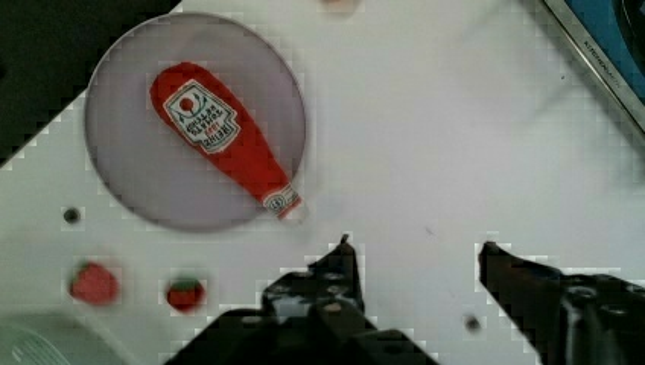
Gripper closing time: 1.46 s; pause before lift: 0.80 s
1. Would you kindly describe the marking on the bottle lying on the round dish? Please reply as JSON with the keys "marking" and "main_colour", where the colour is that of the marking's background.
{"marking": "a printed label with dark lettering", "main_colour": "white"}
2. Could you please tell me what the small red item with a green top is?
A toy strawberry or tomato
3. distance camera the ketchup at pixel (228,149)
Roughly 49.0 centimetres.
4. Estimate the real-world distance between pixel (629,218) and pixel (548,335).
Roughly 48.4 centimetres.
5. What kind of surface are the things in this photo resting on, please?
A plain white tabletop
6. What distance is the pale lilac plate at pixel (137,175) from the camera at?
Roughly 52.8 centimetres.
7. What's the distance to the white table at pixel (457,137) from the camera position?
Roughly 53.3 centimetres.
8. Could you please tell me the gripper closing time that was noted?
1.46 s
